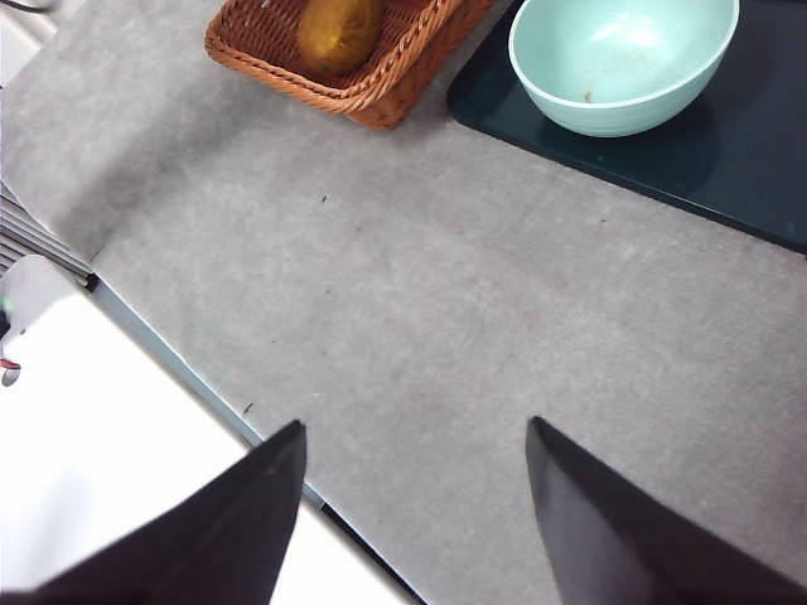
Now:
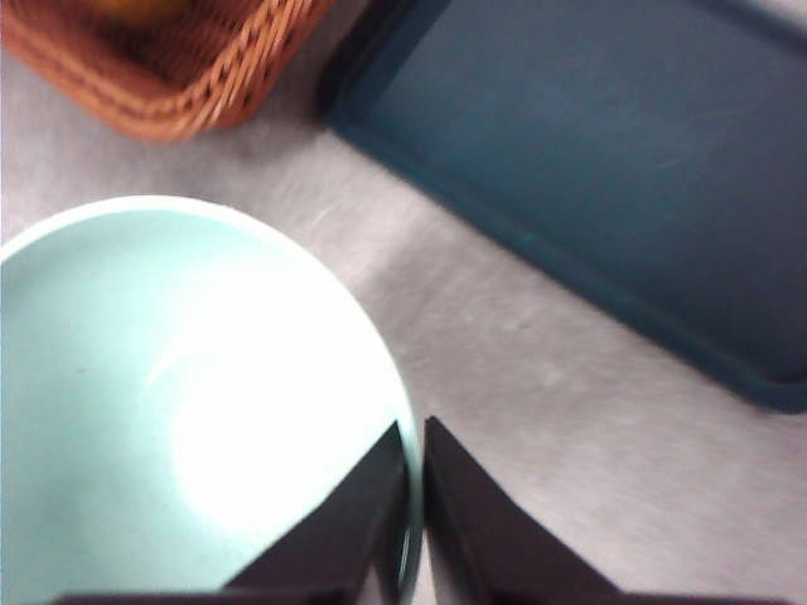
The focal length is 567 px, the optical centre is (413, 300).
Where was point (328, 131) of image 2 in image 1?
[455, 121]
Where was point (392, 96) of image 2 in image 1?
[499, 91]
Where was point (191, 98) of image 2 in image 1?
[368, 82]
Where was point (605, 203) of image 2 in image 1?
[661, 130]
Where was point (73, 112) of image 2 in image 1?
[290, 136]
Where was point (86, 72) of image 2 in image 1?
[307, 82]
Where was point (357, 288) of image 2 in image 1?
[475, 212]
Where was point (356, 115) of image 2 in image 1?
[473, 106]
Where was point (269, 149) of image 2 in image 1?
[414, 137]
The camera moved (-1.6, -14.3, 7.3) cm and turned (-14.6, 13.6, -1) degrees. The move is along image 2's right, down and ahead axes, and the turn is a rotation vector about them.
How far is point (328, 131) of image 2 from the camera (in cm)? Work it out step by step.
In image 1: (455, 121)
Lens distortion: small
Without the rotation = (455, 121) rotated by (14.6, -13.6, 1) degrees = (320, -60)
Shift in y = -60 − 131 = -191 px
Pixels from centre = -60 − 300 = -360 px
Depth = (focal length × move down − pixels from centre × move ahead) / shift = (567 × (-14.3) − (-360) × 7.3) / (-191) = (-8108.1 − (-2628)) / (-191) = -5480.1 / (-191) = 28.7 cm
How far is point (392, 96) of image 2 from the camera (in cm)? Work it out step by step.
In image 1: (499, 91)
Lens distortion: small
Without the rotation = (499, 91) rotated by (14.6, -13.6, 1) degrees = (371, -91)
Shift in y = -91 − 96 = -187 px
Pixels from centre = -91 − 300 = -391 px
Depth = (focal length × move down − pixels from centre × move ahead) / shift = (567 × (-14.3) − (-391) × 7.3) / (-187) = (-8108.1 − (-2854.3)) / (-187) = -5253.8 / (-187) = 28.1 cm
